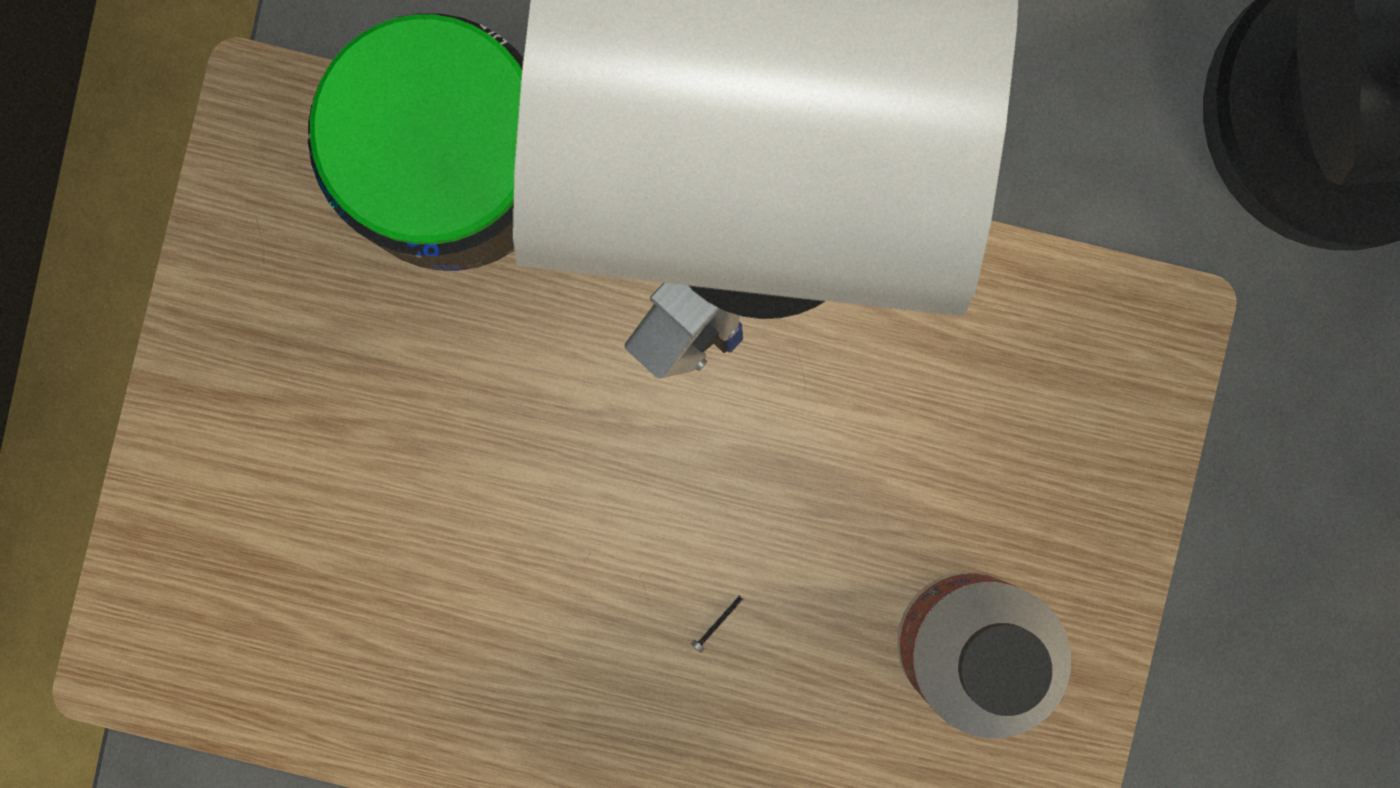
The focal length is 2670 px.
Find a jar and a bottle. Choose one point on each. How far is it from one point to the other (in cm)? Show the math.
Jar: at (422, 139), depth ≈ 91.2 cm
Bottle: at (984, 654), depth ≈ 88.2 cm
Gap across the image ≈ 25.6 cm
Depth gap = 91.2 - 88.2 = 3.0 cm
Distance = sqrt(gap across the image^2 + depth gap^2) = sqrt(25.6^2 + 3.0^2) = 25.8 cm
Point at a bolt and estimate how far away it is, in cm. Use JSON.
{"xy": [717, 624], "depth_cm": 101.0}
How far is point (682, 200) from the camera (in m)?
0.616
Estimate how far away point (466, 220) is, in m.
0.911
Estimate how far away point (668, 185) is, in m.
0.613
